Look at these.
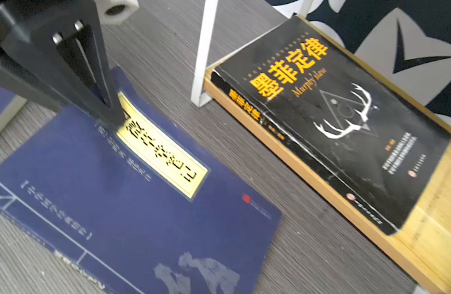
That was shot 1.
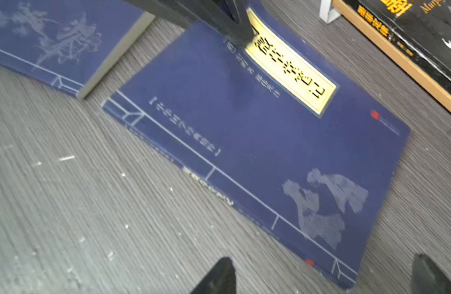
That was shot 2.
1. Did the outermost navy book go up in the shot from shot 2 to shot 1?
No.
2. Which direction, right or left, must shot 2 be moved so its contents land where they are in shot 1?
Left.
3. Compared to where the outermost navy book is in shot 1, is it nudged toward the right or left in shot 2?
Right.
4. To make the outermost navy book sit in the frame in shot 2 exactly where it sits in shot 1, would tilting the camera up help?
Yes.
